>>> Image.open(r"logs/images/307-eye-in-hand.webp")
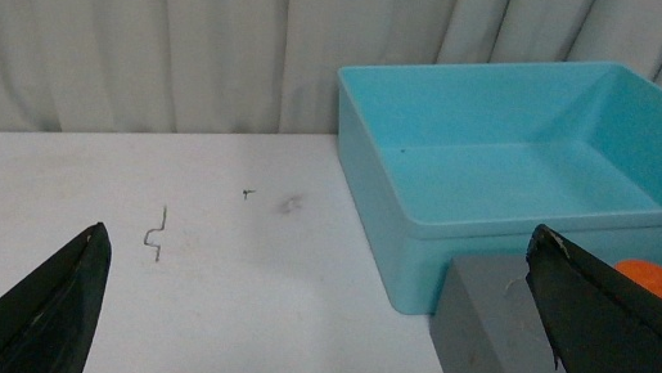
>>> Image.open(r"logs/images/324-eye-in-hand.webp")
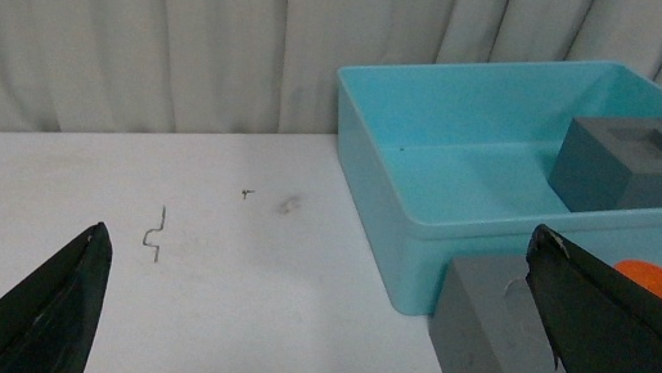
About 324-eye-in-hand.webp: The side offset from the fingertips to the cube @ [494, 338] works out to 0.12 m right.
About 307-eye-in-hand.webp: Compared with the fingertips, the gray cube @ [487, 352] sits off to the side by 0.12 m right.
